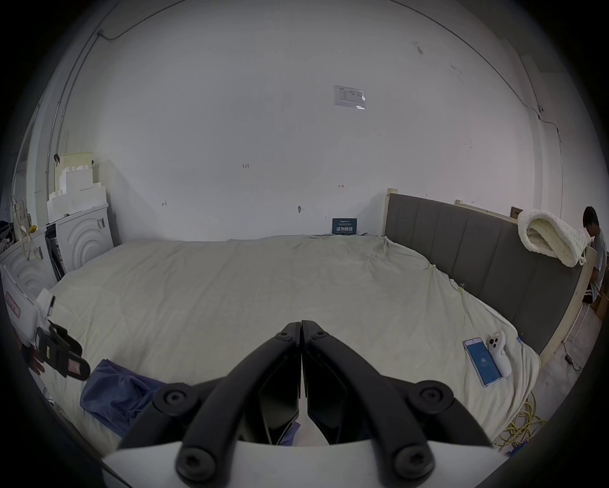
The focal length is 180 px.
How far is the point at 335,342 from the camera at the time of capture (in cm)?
7.8

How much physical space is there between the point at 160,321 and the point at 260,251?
0.585m

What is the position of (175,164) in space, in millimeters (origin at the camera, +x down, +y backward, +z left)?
(-546, -948, 884)

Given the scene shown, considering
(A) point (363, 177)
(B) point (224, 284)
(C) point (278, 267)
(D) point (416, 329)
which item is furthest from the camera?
(A) point (363, 177)

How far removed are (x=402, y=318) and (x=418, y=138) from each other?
1.331 meters

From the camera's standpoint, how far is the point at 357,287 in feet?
1.919

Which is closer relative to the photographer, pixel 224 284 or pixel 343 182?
pixel 224 284

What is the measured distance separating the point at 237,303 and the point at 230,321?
7.7 centimetres

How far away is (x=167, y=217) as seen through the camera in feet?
3.467

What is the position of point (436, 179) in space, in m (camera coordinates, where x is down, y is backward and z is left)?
(-0.530, -1.168, -1.081)

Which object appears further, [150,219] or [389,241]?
[150,219]

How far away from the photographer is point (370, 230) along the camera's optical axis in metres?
1.252

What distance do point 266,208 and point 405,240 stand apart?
85.6 cm

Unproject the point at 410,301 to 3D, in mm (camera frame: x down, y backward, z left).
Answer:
(178, -488, -332)

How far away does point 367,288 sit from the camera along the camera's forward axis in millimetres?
572

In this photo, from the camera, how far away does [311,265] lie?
74.8 cm

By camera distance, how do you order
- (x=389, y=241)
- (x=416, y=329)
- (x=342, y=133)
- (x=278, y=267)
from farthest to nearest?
(x=342, y=133), (x=389, y=241), (x=278, y=267), (x=416, y=329)

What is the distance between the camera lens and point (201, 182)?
1.019 metres

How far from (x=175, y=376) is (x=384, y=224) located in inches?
50.98

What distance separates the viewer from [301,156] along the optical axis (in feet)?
3.426

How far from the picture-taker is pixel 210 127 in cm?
90.3

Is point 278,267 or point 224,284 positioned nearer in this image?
point 224,284

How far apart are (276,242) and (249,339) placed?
69.5 cm
